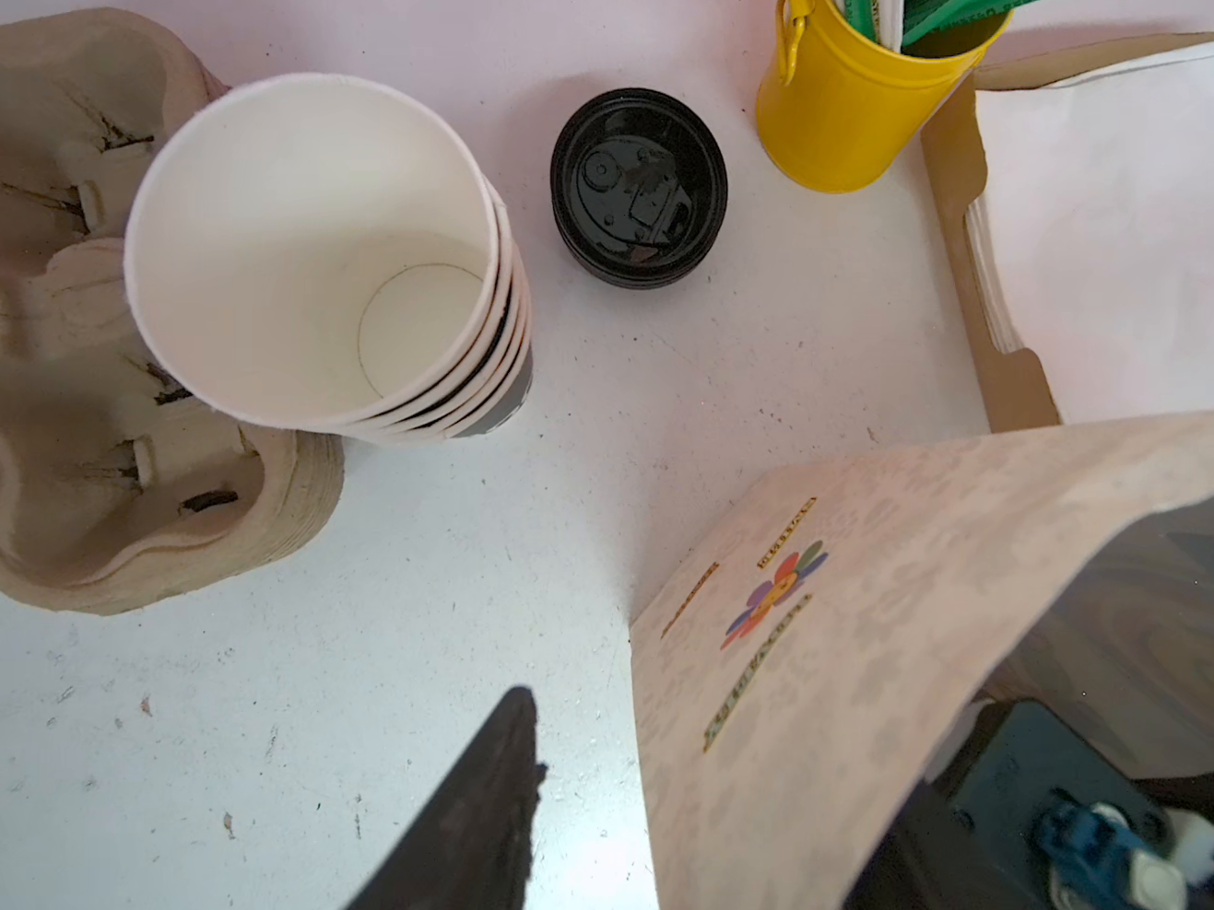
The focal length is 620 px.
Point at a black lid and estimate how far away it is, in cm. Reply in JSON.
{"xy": [641, 190], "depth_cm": 33.0}
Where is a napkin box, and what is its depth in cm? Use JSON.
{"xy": [1009, 374], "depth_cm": 33.8}
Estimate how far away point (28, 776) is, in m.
0.28
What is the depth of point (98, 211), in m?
0.27
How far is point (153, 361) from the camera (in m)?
0.25
